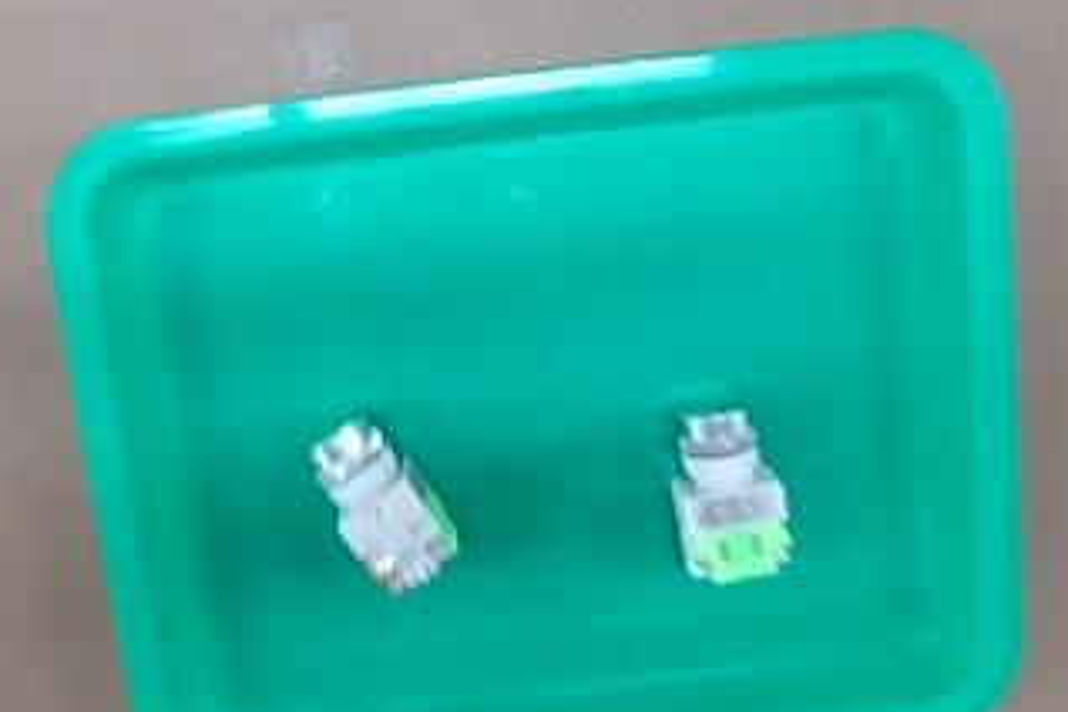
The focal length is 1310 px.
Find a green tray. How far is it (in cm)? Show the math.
Pixel: (532, 236)
Edges: (87, 485), (1014, 374)
Apparent size = √((1014 - 87)² + (485 - 374)²) = 934 px
True size ≈ 33.0 cm
Distance from the camera = focal length × true size / apparent size = 1310 × 33.0 / 934 = 46.3 cm
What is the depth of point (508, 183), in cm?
46.8
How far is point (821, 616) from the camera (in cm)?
50.7
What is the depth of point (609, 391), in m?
0.486
